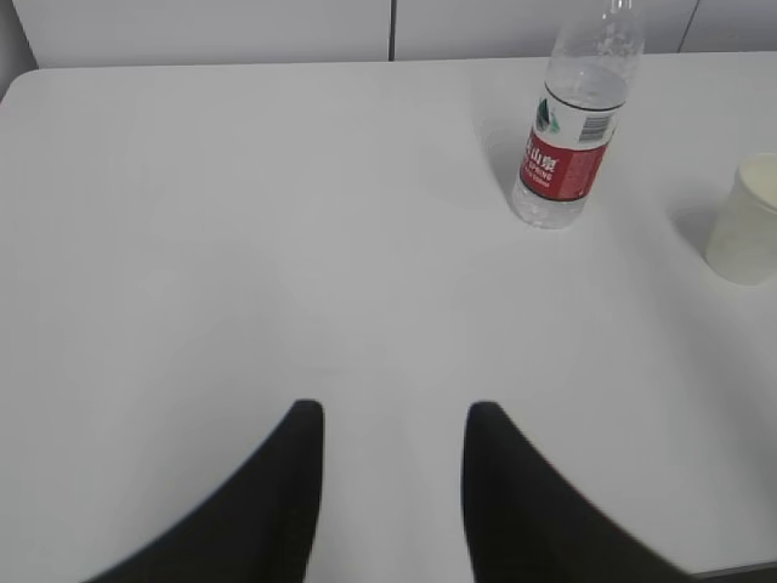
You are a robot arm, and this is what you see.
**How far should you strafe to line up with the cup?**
26.0 centimetres to the right

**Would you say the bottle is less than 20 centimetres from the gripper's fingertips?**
no

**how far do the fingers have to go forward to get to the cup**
~33.0 centimetres

